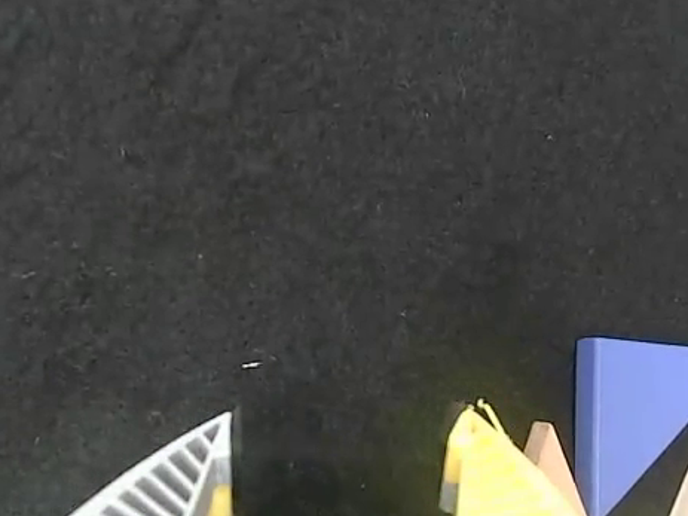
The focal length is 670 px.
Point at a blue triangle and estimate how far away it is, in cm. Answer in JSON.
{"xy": [632, 402], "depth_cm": 17.2}
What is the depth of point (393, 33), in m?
0.174
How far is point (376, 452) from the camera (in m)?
0.163
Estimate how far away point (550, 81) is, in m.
0.183
